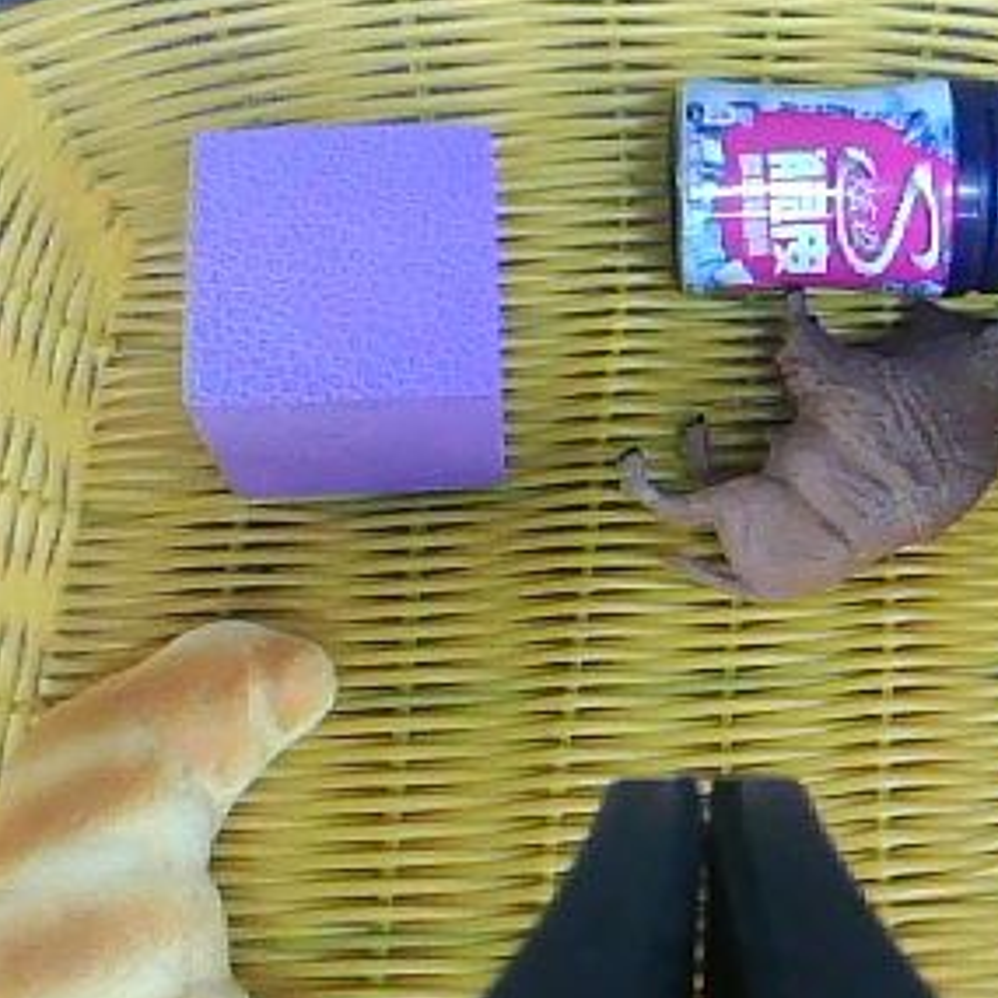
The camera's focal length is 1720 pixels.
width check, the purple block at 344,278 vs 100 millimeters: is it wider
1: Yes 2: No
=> 2
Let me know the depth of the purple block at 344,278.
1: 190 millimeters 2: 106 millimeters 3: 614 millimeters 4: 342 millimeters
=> 4
